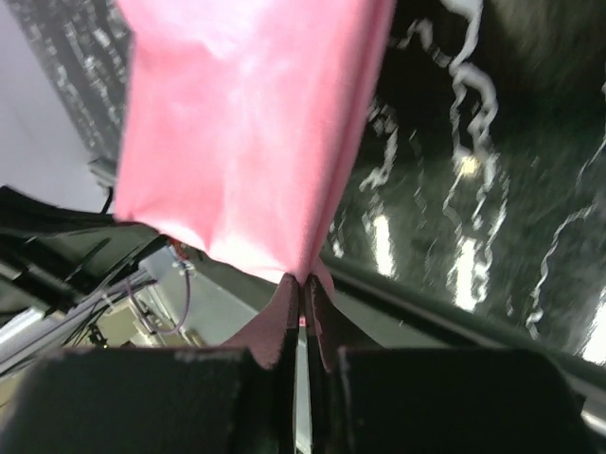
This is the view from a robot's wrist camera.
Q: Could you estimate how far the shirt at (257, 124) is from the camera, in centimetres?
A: About 20.8 centimetres
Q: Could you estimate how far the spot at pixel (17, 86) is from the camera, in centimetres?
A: About 62.8 centimetres
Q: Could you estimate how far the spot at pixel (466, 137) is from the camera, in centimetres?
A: About 17.4 centimetres
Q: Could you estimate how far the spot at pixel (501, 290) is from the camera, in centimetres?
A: About 20.6 centimetres
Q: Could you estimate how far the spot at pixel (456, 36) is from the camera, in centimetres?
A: About 15.3 centimetres
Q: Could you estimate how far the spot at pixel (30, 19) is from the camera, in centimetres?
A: About 52.6 centimetres
